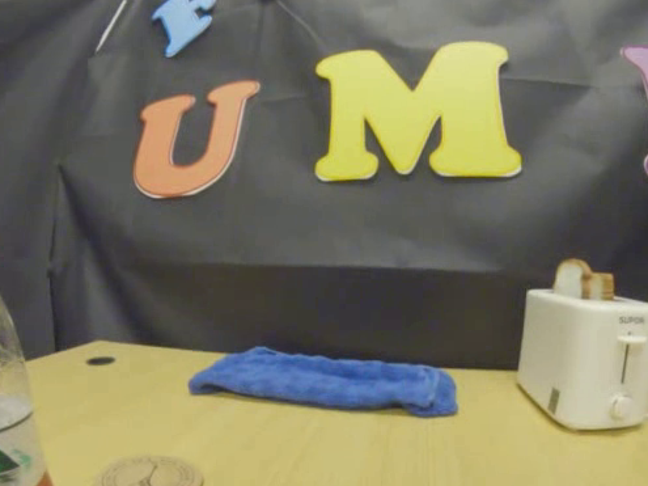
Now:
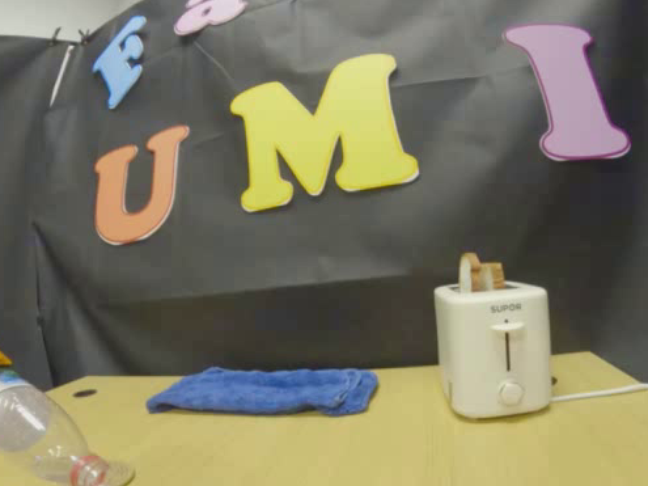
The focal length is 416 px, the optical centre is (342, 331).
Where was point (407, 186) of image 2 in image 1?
[507, 181]
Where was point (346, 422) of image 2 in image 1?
[440, 424]
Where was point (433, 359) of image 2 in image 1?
[512, 364]
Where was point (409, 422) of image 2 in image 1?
[510, 429]
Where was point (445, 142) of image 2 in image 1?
[550, 143]
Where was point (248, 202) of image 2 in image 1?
[323, 170]
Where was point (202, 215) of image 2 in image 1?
[265, 178]
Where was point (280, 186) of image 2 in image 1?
[364, 159]
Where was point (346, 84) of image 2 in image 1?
[452, 66]
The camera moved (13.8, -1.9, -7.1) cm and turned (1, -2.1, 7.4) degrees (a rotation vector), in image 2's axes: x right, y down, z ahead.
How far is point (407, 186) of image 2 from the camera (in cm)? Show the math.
In image 1: (507, 181)
Lens distortion: too large to triangulate
Depth ≈ 65.4 cm
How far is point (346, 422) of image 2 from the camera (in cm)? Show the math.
In image 1: (440, 424)
Lens distortion: too large to triangulate
Depth ≈ 51.6 cm
